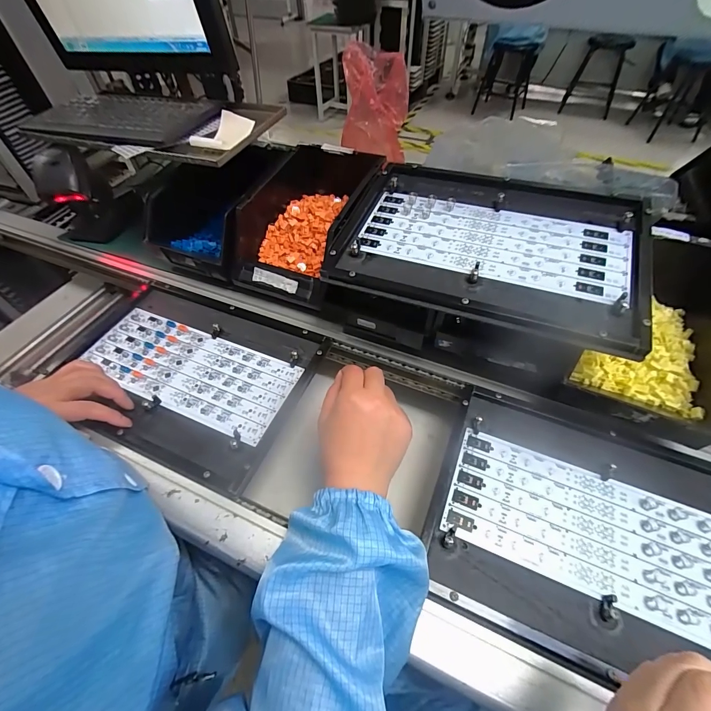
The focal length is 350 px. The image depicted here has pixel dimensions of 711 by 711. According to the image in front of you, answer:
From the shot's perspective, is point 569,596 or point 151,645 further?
point 569,596

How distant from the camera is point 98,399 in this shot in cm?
40.8

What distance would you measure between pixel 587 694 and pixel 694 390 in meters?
0.317

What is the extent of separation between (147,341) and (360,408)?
35.9cm

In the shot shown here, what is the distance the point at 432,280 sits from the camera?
385 mm

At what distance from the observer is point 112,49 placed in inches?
20.77

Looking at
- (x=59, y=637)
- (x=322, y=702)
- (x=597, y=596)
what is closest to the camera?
(x=59, y=637)

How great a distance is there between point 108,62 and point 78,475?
661 mm

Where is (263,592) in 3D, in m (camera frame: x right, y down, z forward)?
(-0.069, 0.177, 0.262)

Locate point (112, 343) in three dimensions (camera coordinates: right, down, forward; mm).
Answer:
(-347, -17, 502)

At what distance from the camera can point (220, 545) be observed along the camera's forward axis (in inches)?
13.24

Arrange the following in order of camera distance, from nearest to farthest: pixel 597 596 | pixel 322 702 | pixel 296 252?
pixel 322 702 < pixel 597 596 < pixel 296 252

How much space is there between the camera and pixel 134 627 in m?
0.232

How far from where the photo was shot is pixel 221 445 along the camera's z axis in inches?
15.99

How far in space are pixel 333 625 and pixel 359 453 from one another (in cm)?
12.7

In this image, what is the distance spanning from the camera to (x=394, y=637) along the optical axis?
0.938 feet

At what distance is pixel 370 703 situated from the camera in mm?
235

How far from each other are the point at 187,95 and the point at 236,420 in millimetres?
578

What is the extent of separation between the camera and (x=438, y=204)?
1.485ft

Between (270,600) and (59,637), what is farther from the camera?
(270,600)

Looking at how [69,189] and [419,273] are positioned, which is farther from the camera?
[69,189]

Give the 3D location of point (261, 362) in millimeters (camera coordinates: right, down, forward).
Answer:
(-129, 9, 481)

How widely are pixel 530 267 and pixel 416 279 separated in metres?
0.124
